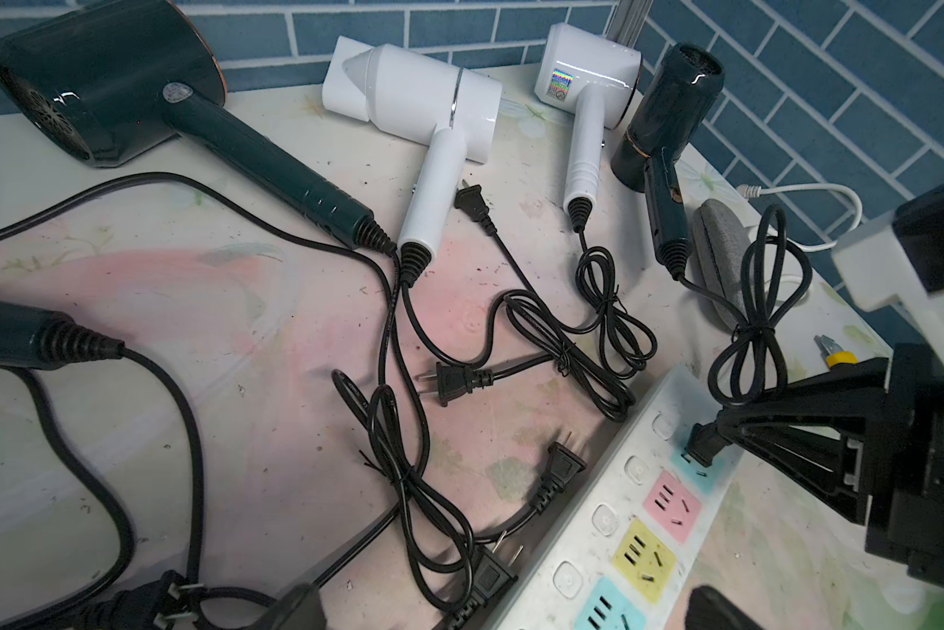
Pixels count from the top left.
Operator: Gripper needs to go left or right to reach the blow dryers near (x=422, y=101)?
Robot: My answer: left.
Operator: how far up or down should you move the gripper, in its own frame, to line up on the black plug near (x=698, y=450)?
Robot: In the tool frame, the vertical correction needed to align with the black plug near (x=698, y=450) is 7.8 cm down.
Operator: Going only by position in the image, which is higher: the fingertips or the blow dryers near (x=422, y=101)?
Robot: The blow dryers near (x=422, y=101) is higher in the image.
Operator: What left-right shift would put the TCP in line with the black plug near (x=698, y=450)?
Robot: Close to 13.2 cm to the right.
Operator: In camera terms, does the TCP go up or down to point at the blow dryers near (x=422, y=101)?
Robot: Shift up, then it points at the blow dryers near (x=422, y=101).
